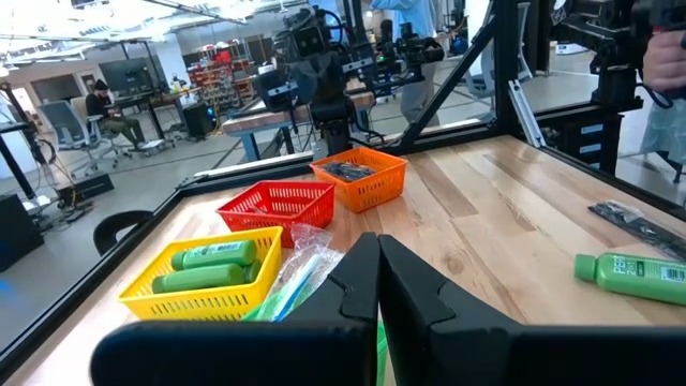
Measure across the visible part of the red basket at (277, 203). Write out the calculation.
Real span ≈ 16.1 cm
Edges: (220, 214), (332, 214)
Span in the image = 332 - 220 = 112 px
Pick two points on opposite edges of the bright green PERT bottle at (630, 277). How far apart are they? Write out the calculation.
Real span ≈ 3.3 cm
Edges: (627, 294), (635, 256)
Span in the image = sqrt((635 - 627)^2 + (294 - 256)^2) = 39 px
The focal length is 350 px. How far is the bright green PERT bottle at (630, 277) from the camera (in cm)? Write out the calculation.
Distance = focal length * real span / span in the image = 350 * 3.3 / 39 = 29.6 cm
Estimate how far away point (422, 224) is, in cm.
46.9
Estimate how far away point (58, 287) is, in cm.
207.2
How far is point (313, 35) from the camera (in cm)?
53.8
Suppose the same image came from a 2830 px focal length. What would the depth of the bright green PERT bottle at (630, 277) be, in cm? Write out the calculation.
Distance = focal length * real span / span in the image = 2830 * 3.3 / 39 = 239.5 cm
